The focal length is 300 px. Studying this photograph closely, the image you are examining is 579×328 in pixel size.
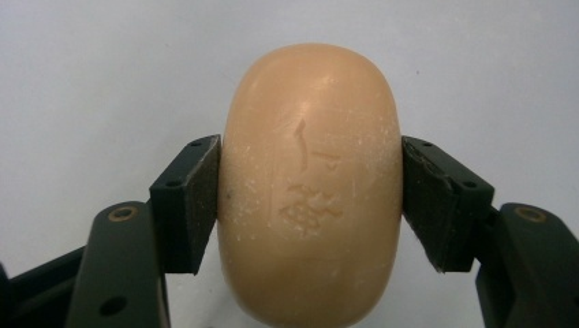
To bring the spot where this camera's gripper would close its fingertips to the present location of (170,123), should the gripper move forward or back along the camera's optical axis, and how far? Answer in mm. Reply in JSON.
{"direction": "forward", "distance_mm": 56}

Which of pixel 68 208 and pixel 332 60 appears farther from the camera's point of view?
pixel 68 208

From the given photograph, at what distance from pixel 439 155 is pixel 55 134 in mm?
188

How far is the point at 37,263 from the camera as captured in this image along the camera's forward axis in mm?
148

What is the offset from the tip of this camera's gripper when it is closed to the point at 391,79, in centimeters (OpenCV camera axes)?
(5.4, -4.4, 6.3)

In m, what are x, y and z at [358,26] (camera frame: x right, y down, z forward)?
(0.041, -0.083, 0.177)

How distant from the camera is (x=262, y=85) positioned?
0.302ft

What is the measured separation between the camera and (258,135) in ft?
0.287

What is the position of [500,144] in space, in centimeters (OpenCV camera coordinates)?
(11.8, -1.1, 16.5)

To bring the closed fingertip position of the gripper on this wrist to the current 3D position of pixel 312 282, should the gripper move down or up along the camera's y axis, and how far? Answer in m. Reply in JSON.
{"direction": "down", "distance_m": 0.038}

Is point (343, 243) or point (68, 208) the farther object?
point (68, 208)

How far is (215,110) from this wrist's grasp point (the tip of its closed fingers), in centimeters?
7.8

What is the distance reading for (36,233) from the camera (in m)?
0.151

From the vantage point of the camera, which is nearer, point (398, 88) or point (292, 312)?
point (292, 312)

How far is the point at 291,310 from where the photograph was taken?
8.4 centimetres

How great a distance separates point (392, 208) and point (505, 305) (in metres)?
0.035

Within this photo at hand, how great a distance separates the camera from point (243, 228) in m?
0.086

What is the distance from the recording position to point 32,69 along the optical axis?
6.61 inches

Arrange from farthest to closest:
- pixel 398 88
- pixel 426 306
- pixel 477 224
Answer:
pixel 398 88
pixel 426 306
pixel 477 224

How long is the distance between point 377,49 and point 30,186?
0.206 m

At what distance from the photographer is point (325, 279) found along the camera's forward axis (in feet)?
0.271

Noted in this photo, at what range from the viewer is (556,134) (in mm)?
166

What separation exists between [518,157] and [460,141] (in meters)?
0.033

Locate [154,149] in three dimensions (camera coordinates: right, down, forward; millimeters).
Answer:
(-73, -8, 160)

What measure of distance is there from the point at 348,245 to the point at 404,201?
28 millimetres

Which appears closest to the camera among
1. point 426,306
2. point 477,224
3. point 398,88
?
point 477,224

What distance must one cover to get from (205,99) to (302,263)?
118 millimetres
